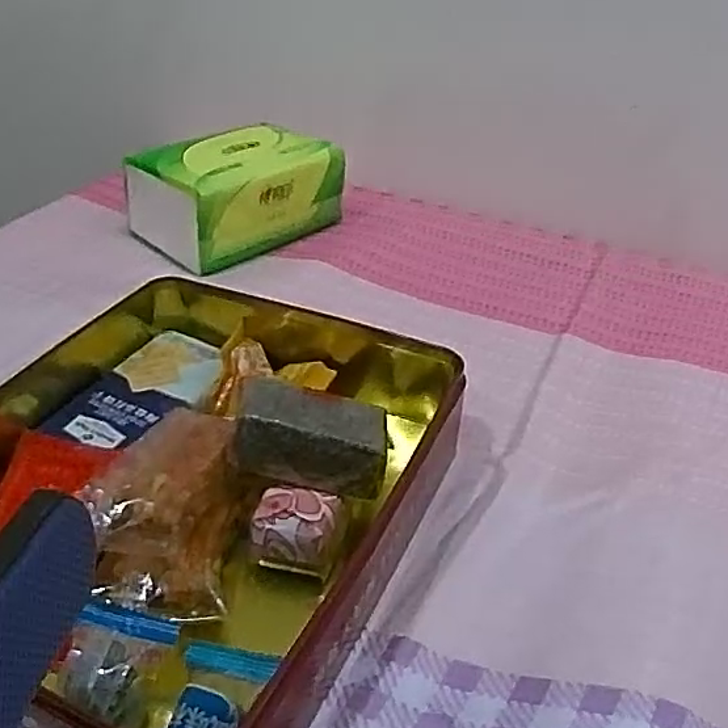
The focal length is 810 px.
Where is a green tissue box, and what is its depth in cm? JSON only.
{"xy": [236, 192], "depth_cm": 51.4}
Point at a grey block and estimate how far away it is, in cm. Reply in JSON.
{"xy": [308, 437], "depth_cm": 30.6}
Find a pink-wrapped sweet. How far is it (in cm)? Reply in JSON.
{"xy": [298, 522], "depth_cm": 29.9}
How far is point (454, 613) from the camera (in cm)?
29.3
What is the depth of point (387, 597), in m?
0.297
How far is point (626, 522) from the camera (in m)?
0.345
